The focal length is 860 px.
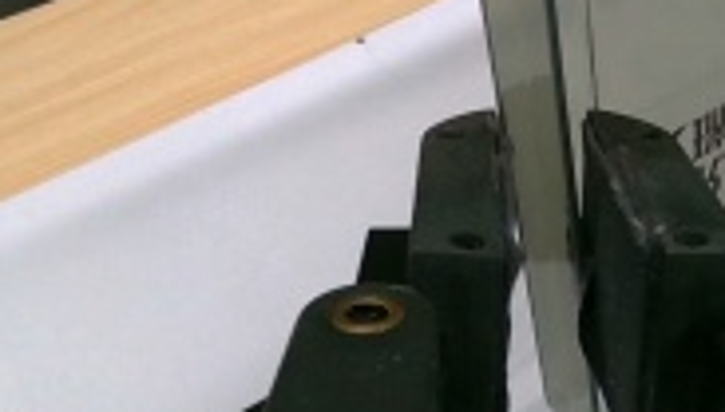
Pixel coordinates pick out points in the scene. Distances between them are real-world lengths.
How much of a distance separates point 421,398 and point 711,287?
0.028m

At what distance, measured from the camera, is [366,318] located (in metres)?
0.071

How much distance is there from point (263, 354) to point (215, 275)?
0.023 m

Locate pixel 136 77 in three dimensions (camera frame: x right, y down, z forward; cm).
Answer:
(-6.7, -3.9, 27.0)

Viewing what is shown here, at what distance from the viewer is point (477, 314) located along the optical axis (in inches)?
3.03

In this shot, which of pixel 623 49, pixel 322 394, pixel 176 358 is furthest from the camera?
pixel 176 358

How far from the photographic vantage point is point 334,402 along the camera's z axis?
6.3cm

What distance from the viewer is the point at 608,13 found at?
0.320ft

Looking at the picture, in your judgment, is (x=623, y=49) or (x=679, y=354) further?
(x=623, y=49)

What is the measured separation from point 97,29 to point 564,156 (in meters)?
0.228

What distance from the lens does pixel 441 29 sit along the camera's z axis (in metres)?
0.239

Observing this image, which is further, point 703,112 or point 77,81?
point 77,81

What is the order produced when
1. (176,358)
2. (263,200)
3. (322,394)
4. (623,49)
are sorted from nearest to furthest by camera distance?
(322,394), (623,49), (176,358), (263,200)

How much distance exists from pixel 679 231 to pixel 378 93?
15.7 centimetres

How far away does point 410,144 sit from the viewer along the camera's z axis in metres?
0.212

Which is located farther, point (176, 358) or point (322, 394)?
point (176, 358)

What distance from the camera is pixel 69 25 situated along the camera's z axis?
0.288m

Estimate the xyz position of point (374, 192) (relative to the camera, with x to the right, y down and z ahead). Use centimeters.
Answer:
(0.3, -0.3, 20.3)

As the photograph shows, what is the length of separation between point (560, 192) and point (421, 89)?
0.451 ft

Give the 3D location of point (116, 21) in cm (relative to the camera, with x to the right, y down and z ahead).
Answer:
(-7.7, -5.9, 28.8)

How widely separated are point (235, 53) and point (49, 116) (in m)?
0.056

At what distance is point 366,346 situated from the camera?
0.222ft

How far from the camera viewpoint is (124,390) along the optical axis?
17.5cm
